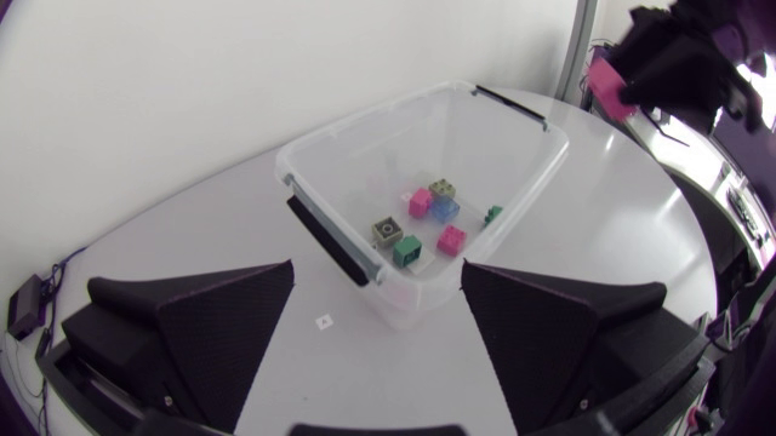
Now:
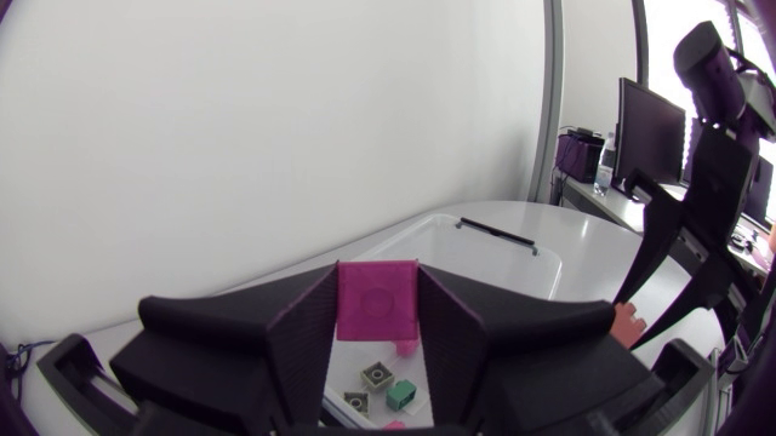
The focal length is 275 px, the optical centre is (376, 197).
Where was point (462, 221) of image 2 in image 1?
[478, 88]
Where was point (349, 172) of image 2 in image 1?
[374, 45]
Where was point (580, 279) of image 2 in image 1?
[593, 181]
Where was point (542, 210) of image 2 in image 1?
[569, 109]
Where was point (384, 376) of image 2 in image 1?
[394, 230]
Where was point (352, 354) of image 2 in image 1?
[366, 207]
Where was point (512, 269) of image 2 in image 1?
[522, 141]
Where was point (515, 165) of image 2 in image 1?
[547, 64]
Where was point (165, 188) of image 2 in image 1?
[193, 70]
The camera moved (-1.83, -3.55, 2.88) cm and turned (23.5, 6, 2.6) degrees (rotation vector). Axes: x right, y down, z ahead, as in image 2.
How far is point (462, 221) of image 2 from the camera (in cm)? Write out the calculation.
Same point in image 1: (478, 88)
Lens distortion: too large to triangulate
Depth by eye ≈ 35.0 cm
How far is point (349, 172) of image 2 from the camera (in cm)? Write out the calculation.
Same point in image 1: (374, 45)
Lens distortion: too large to triangulate
Depth by eye ≈ 59.3 cm
